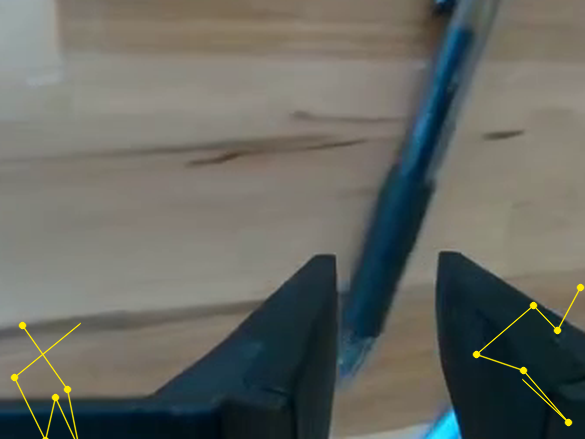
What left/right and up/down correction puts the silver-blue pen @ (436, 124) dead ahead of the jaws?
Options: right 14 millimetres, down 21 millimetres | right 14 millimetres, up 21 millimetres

right 14 millimetres, up 21 millimetres

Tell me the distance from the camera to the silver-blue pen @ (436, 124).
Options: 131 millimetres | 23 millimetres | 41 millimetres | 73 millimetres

131 millimetres

